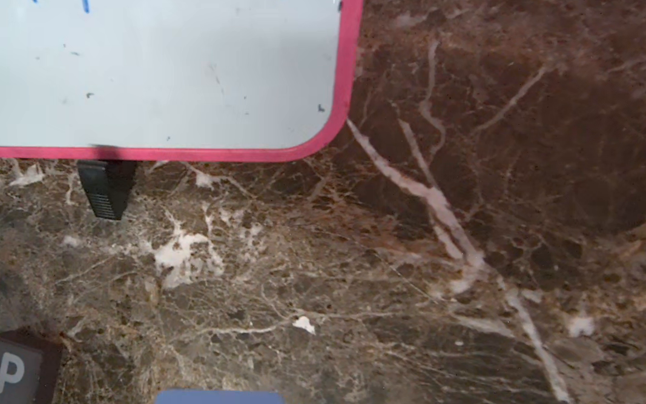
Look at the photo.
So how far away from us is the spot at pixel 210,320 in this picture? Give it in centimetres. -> Estimated at 17.8 cm.
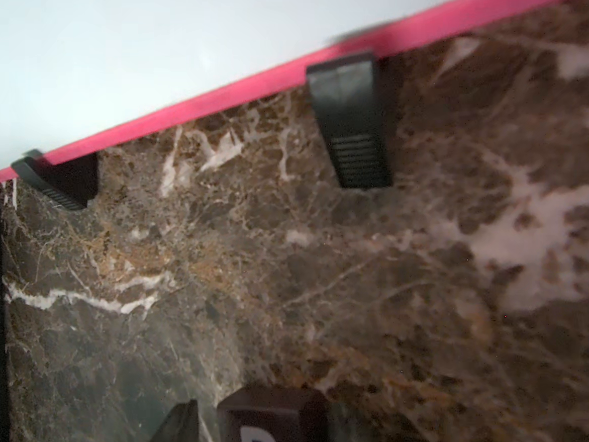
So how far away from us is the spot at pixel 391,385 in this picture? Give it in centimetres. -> Estimated at 9.3 cm.
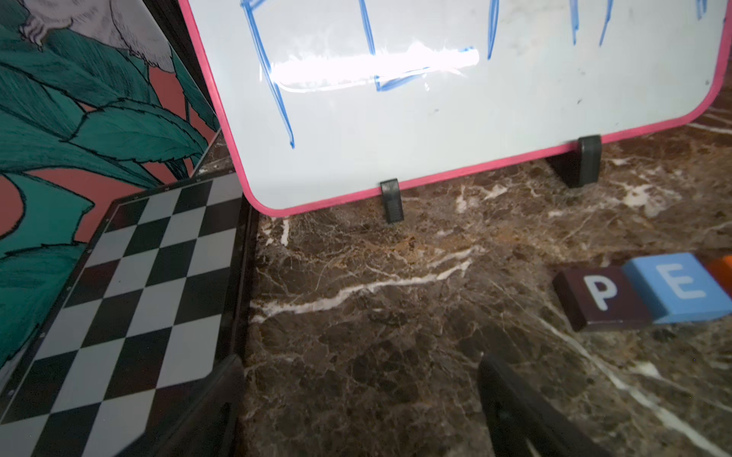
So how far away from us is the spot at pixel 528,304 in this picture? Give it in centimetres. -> Estimated at 15.4 cm.
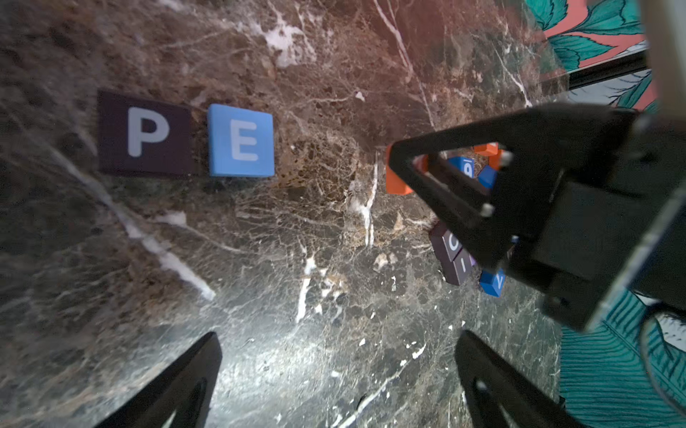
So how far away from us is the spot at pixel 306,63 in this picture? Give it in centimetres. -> Estimated at 15.4 cm.
